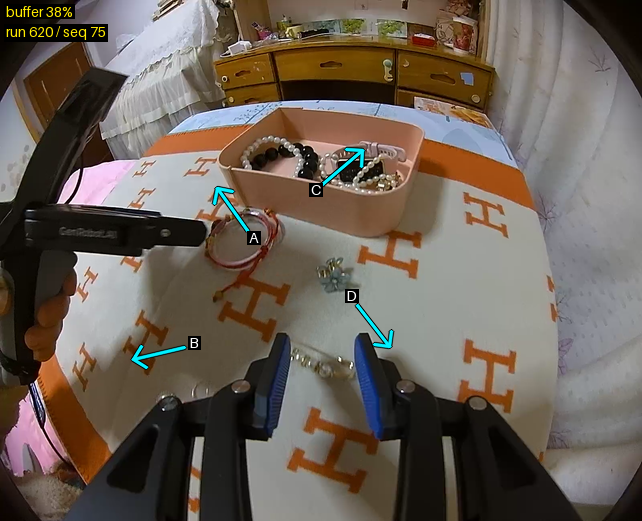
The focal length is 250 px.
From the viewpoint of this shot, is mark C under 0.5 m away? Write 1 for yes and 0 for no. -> 1
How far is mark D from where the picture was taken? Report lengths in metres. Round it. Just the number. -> 0.15
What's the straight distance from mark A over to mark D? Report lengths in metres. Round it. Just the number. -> 0.24
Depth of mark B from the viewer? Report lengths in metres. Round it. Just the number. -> 0.16
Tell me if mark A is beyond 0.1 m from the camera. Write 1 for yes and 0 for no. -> 1
